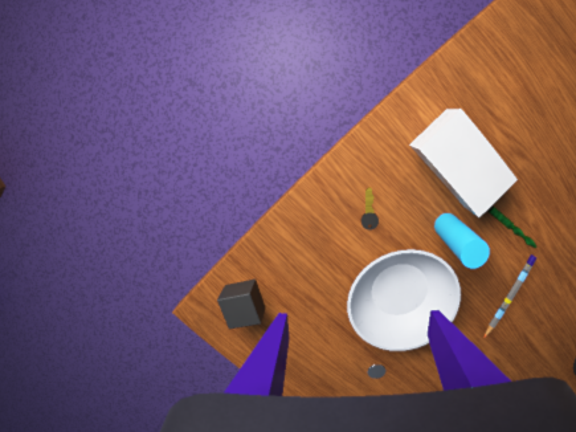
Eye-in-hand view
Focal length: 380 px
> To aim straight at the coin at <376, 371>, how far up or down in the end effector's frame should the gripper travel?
Down by 24.3 centimetres
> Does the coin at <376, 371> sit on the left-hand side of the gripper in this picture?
No
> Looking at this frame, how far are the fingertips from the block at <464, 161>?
About 24.2 centimetres
